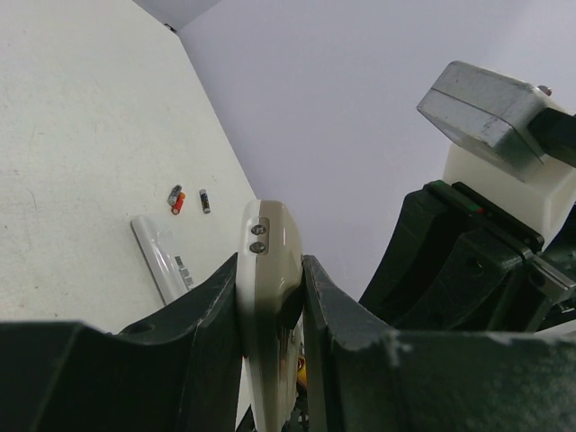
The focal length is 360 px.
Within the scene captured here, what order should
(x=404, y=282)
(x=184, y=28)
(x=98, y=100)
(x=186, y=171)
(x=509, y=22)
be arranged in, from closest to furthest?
(x=404, y=282) → (x=98, y=100) → (x=186, y=171) → (x=509, y=22) → (x=184, y=28)

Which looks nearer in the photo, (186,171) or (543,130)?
(543,130)

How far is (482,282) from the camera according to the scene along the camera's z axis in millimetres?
140

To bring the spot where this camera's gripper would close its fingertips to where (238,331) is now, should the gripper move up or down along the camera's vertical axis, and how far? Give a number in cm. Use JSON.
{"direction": "down", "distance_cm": 1.8}

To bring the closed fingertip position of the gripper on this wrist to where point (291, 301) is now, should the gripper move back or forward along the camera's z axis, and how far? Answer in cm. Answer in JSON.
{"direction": "back", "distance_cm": 3.5}

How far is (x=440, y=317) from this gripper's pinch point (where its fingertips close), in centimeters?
7.8

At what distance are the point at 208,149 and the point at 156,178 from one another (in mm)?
231

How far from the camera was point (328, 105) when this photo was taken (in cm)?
80.4

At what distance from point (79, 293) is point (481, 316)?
0.287 metres

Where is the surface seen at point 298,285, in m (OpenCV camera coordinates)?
(0.004, 0.022, 0.118)

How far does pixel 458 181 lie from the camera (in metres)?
0.174

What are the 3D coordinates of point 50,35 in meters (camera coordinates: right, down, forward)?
(-0.270, -0.211, 0.401)

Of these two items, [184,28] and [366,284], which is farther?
[184,28]

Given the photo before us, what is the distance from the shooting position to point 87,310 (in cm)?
28.6

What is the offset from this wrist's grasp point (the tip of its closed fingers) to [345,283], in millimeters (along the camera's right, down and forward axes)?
(144, 131, 684)

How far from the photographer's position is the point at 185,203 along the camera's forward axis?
513mm

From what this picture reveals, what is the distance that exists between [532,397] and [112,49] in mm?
622

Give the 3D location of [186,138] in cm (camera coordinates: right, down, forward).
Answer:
(-17.3, -14.3, 61.5)

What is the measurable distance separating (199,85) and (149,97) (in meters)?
0.275

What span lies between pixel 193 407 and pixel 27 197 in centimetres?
29.2

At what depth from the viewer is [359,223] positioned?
81.2 cm

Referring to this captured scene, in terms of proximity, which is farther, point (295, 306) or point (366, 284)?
point (366, 284)

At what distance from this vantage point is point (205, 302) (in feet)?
0.299

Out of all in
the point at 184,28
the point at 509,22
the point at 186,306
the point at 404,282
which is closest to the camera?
the point at 186,306

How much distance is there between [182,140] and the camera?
59.4cm

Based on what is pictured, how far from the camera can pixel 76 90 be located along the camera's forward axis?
0.399 m

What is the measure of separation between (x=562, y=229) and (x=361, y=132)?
64.9cm
